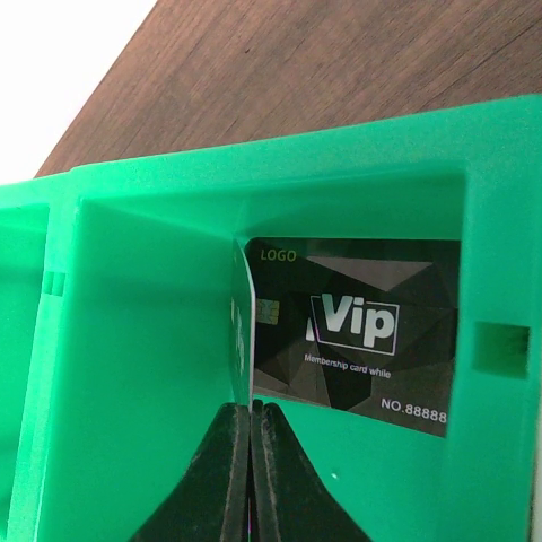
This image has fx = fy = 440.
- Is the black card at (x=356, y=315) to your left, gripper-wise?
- no
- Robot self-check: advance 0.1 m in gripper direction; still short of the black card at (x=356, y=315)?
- no
